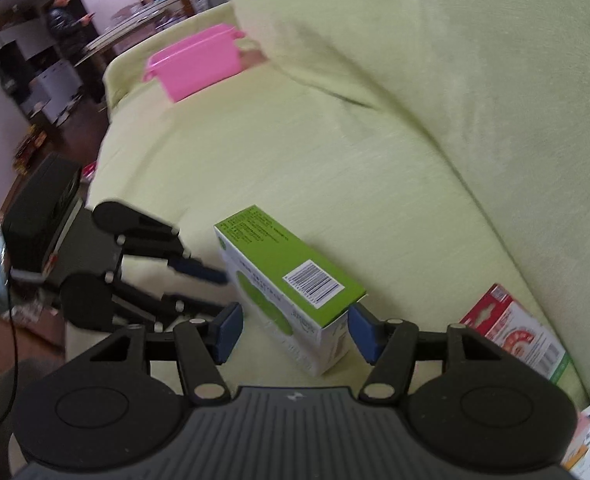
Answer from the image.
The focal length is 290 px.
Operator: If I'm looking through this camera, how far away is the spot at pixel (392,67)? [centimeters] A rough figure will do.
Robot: Roughly 28 cm from the viewpoint.
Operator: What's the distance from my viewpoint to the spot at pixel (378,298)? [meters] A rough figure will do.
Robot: It's roughly 0.25 m from the lens.
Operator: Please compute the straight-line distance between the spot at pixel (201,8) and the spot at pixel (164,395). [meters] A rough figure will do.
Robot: Roughly 2.69 m.
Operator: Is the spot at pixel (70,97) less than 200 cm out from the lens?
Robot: no
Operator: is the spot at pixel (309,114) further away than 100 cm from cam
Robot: no
